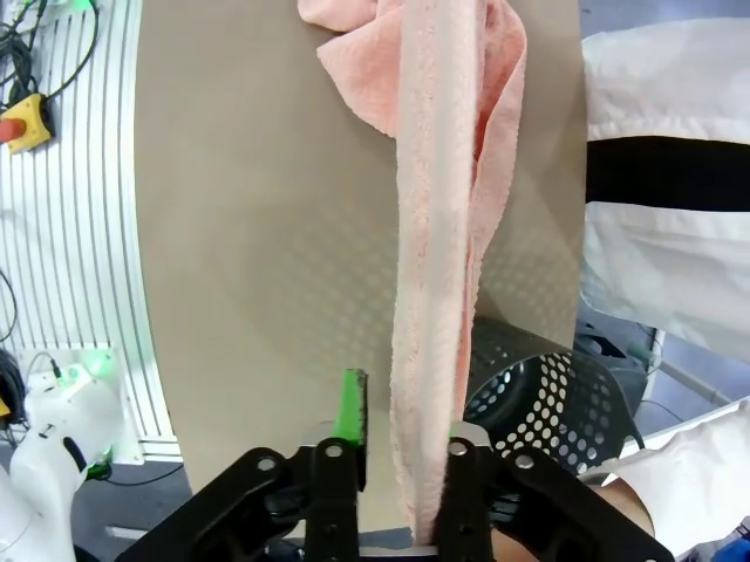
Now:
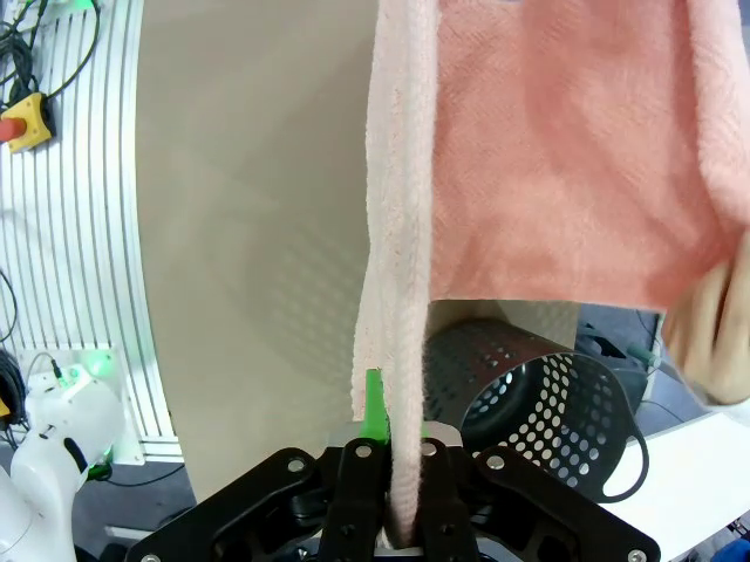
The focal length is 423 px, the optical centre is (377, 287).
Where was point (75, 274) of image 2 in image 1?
[74, 274]
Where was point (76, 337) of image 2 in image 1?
[76, 337]
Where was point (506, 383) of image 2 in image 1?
[504, 382]
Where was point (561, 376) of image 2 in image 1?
[559, 375]
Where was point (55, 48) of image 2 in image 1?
[54, 49]
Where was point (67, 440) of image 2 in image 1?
[66, 440]
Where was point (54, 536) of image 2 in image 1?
[53, 536]
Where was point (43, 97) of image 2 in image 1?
[43, 98]
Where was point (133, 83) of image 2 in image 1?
[132, 83]
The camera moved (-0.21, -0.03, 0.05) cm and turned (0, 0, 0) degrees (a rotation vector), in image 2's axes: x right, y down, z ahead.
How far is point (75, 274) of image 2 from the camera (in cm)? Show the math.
Same point in image 1: (74, 274)
Lens distortion: too large to triangulate
Depth ~ 58.3 cm
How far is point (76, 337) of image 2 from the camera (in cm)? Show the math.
Same point in image 1: (76, 337)
Lens distortion: too large to triangulate
Depth ~ 60.7 cm
